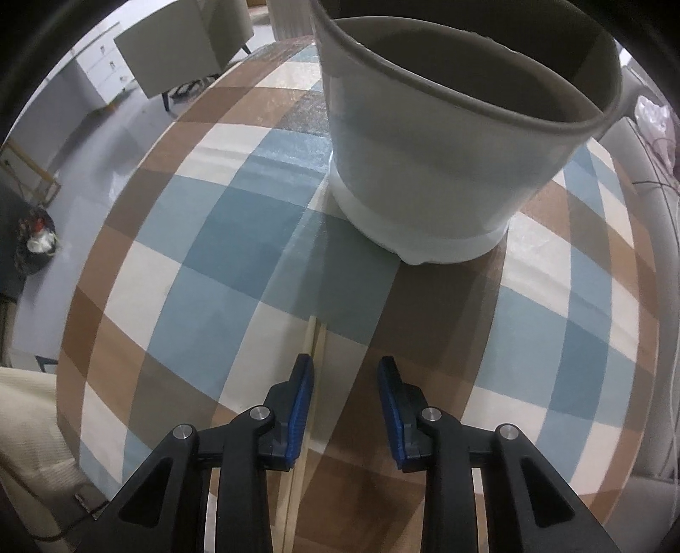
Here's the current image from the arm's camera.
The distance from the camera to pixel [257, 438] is 68 mm.
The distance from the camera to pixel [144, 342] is 129 mm.
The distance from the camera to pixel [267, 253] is 142 mm.
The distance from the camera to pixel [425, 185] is 81 mm.
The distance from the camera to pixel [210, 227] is 146 mm.
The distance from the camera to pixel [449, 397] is 123 mm.
